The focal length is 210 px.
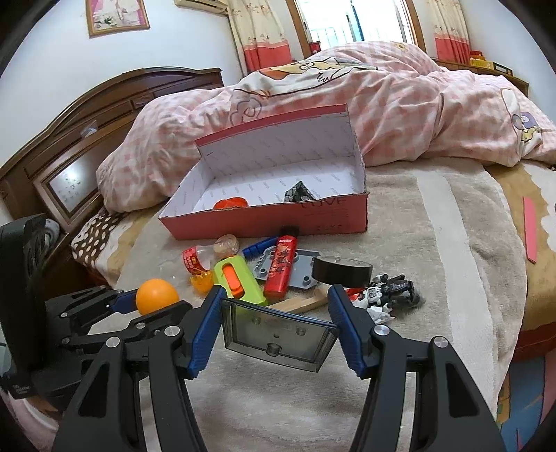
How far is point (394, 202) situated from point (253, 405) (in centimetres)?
26.2

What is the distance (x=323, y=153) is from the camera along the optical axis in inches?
12.97

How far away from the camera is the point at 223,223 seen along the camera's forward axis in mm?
252

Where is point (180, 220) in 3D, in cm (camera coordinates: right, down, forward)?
(-13.4, -1.8, 26.9)

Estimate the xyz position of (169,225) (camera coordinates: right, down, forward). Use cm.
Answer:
(-16.2, -1.2, 28.7)

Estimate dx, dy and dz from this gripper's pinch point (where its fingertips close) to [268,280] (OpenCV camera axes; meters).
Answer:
(-0.010, 0.005, 0.057)

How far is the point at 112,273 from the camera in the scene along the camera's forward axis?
0.377m

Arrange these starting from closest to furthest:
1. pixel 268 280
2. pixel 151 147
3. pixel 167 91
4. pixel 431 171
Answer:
1. pixel 268 280
2. pixel 431 171
3. pixel 151 147
4. pixel 167 91

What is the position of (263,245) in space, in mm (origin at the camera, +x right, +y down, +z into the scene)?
(-16, 13, 232)

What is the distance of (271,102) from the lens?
34.7cm

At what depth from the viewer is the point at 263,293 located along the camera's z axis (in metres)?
0.182

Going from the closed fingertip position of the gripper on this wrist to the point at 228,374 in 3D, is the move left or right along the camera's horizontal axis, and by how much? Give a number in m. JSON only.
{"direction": "left", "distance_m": 0.041}

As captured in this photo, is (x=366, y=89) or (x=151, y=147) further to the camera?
(x=151, y=147)

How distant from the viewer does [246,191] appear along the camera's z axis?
0.337 meters

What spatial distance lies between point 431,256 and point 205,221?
0.257 meters

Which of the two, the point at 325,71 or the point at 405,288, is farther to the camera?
the point at 325,71

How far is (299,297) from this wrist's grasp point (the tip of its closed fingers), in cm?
4.7

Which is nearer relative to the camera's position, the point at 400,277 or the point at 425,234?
the point at 400,277

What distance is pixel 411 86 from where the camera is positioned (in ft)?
0.780

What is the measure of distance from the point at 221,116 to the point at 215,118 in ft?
0.049

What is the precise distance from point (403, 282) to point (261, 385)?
0.132 metres

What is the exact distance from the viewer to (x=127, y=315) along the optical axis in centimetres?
21.2

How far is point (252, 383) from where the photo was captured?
13.1cm

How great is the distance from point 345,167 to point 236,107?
0.248m

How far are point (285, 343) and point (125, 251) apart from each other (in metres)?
0.439

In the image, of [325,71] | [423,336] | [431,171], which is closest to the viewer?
[423,336]

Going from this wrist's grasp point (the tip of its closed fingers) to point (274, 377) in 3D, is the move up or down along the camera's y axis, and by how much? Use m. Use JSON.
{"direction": "down", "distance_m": 0.069}
